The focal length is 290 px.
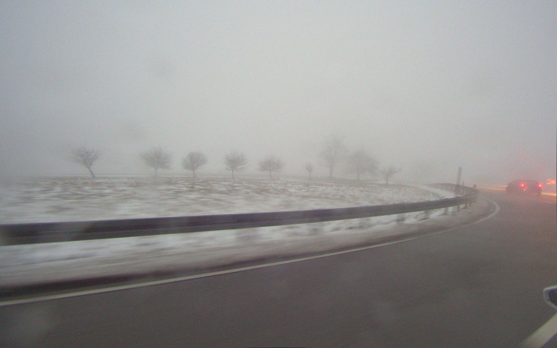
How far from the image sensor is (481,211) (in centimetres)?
1346

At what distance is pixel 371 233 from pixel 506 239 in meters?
3.68

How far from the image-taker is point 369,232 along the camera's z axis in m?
7.61

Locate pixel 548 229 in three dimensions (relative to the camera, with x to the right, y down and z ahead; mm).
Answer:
(8508, 1640, 9069)

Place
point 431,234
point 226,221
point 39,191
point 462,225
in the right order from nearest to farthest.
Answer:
1. point 226,221
2. point 431,234
3. point 462,225
4. point 39,191

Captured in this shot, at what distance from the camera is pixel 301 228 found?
33.7 ft

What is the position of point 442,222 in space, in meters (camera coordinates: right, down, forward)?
(5.57, 1.53, 9.80)

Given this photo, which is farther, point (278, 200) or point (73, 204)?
point (278, 200)

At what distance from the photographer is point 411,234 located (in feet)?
26.5

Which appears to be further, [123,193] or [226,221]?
[123,193]

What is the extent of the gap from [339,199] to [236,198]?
6.89m

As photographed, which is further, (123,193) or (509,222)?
(123,193)

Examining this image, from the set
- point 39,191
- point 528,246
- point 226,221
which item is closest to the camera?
point 226,221

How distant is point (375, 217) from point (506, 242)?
6.17 meters

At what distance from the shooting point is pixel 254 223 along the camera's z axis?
610cm

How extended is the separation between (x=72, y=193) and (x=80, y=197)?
2466 millimetres

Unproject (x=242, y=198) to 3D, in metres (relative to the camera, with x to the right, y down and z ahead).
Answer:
(-2.21, 1.24, 16.44)

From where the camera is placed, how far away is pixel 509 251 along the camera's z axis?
6.28 metres

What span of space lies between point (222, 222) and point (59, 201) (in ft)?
32.3

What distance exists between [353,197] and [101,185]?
1817cm

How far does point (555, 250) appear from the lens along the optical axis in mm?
6489

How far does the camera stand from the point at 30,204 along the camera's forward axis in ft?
33.8

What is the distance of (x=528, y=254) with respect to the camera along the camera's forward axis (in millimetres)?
6120
